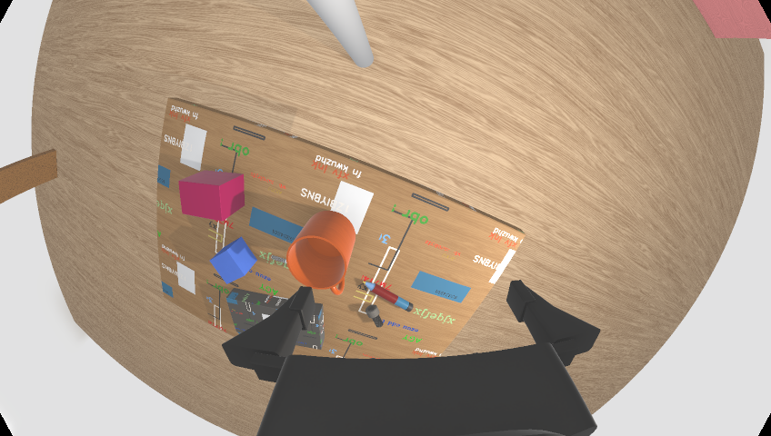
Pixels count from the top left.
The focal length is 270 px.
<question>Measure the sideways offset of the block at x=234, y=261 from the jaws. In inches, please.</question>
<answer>Left: 11.3 inches</answer>
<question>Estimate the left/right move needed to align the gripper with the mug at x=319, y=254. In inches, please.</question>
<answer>Left: 5.4 inches</answer>
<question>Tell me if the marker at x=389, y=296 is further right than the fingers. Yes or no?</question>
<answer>No</answer>
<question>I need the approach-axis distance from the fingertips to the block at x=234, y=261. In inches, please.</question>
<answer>10.0 inches</answer>
